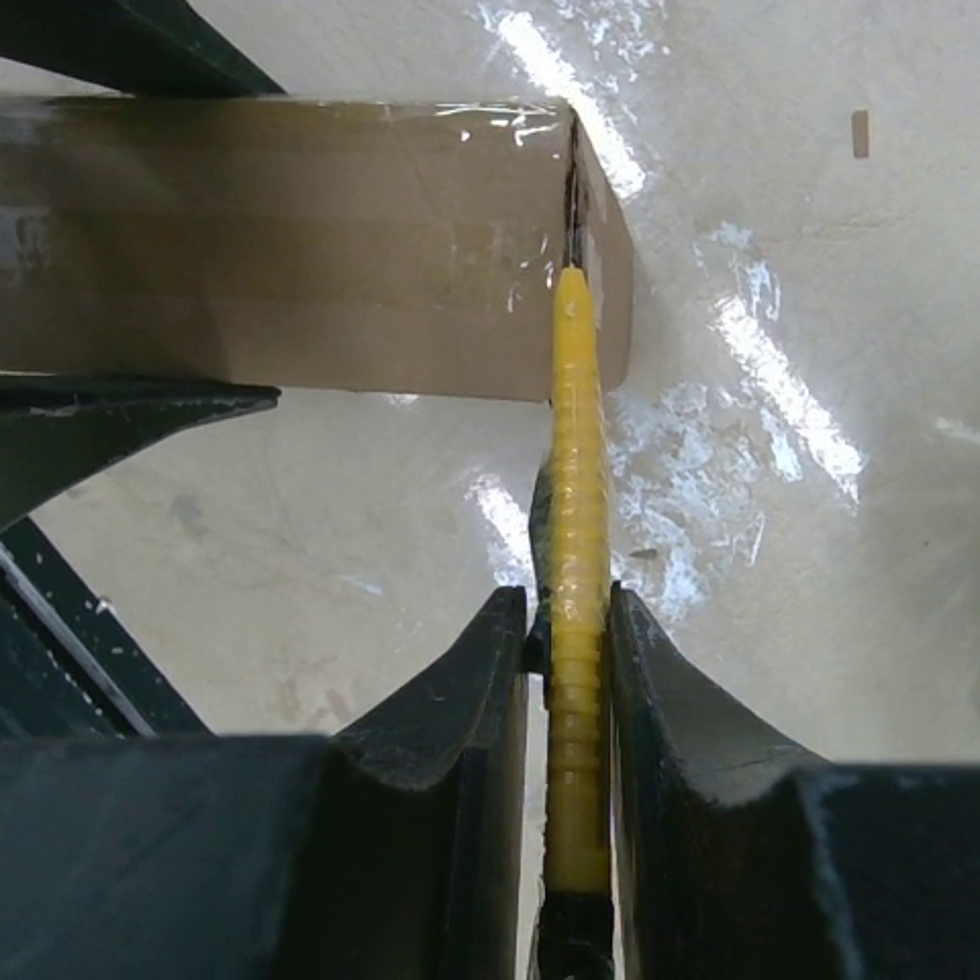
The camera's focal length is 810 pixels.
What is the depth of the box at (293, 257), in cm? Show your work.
Physical size ≈ 5.8 cm
Edges: (292, 385), (296, 101)
Size in pixels = √((296 − 292)² + (385 − 101)²) = 284 px
Distance from the camera = focal length × physical size / size in pixels = 810 × 5.8 / 284 = 16.5 cm
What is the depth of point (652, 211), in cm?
33.6
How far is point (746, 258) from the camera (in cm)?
33.5
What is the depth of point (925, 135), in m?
0.317
